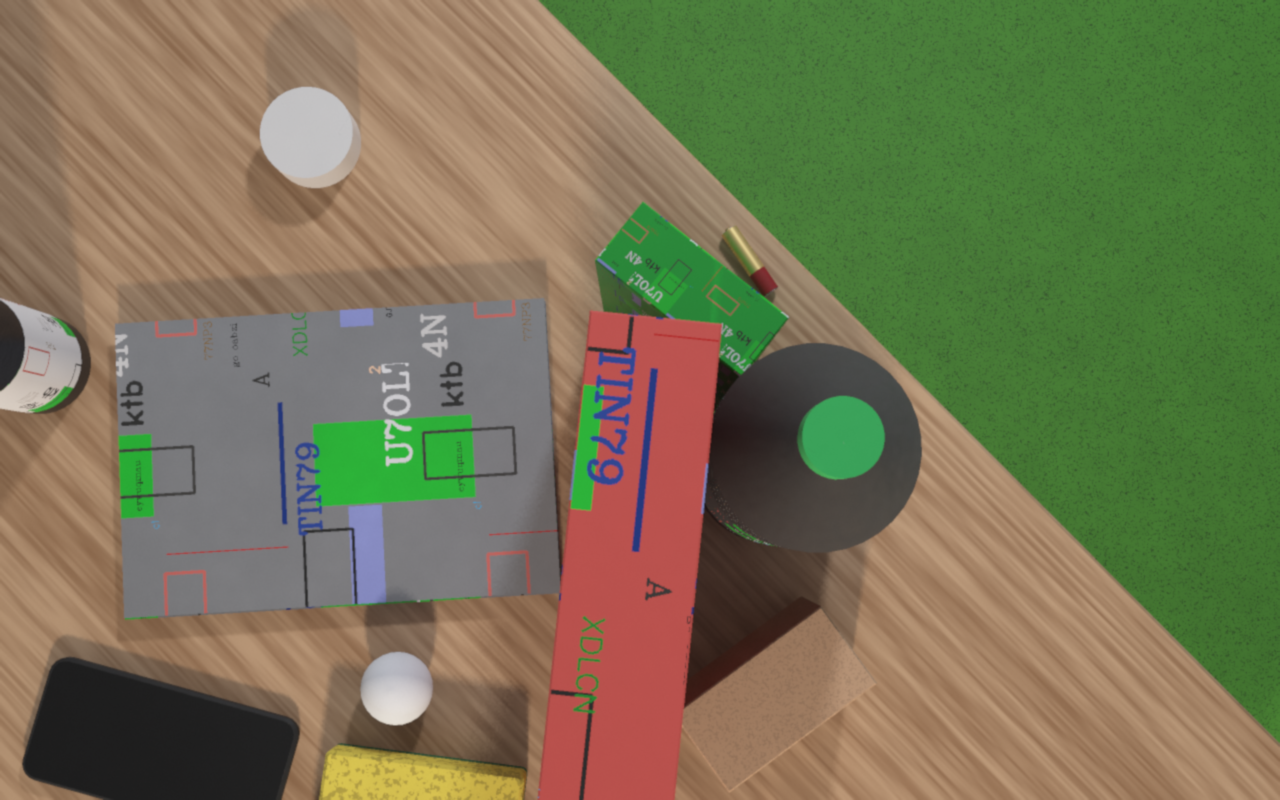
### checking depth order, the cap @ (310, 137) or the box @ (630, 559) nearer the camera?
The box.

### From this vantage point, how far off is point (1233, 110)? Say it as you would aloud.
One thousand six hundred fifty-six millimetres.

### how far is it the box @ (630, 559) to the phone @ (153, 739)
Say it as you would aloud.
Four hundred three millimetres.

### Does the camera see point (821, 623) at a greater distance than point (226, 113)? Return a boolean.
False

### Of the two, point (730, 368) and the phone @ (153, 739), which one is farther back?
The phone @ (153, 739).

